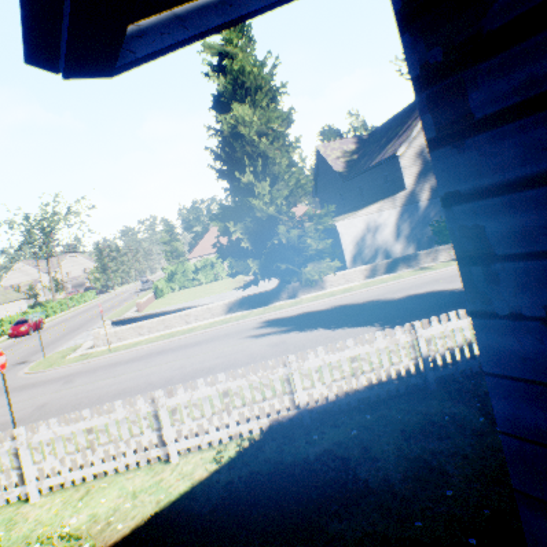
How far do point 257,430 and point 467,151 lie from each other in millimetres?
7668

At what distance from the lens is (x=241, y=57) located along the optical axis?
23045mm

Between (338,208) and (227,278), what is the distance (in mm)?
17930

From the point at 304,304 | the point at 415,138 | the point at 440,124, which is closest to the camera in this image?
the point at 440,124

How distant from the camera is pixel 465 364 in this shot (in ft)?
29.5

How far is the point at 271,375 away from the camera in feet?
27.6

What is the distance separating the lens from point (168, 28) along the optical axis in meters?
1.69

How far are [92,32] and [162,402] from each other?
24.8ft

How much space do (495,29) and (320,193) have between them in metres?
46.3

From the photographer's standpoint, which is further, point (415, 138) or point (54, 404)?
point (415, 138)

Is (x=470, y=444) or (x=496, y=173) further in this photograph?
(x=470, y=444)

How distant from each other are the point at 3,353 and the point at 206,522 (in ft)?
23.7

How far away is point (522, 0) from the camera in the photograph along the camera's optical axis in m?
1.33

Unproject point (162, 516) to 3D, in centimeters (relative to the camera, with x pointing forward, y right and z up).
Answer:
(654, -162, -343)

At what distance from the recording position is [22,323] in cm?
4068

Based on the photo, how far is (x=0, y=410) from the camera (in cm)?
1465

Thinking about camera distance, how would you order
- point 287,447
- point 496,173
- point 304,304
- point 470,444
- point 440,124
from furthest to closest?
point 304,304, point 287,447, point 470,444, point 440,124, point 496,173

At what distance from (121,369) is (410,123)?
24.4m

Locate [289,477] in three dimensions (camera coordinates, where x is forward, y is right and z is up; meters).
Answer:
(6.77, 0.19, -2.94)

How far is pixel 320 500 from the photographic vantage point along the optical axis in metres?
6.11

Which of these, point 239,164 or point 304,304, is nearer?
point 304,304

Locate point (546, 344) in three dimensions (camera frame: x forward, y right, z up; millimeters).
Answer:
(1590, 911, -228)

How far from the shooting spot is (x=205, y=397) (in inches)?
326
